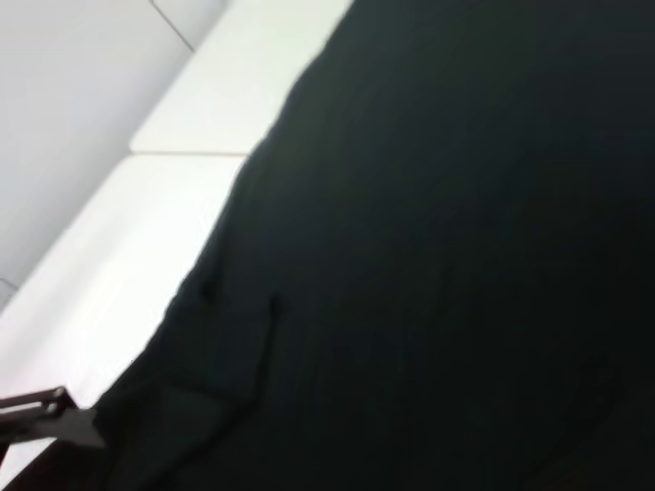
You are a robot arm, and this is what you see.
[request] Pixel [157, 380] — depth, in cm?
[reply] 47.2
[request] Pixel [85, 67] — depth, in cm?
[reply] 77.7
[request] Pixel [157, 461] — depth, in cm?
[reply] 42.3
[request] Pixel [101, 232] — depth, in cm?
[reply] 68.6
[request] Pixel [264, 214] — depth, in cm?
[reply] 53.1
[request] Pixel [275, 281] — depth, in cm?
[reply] 46.9
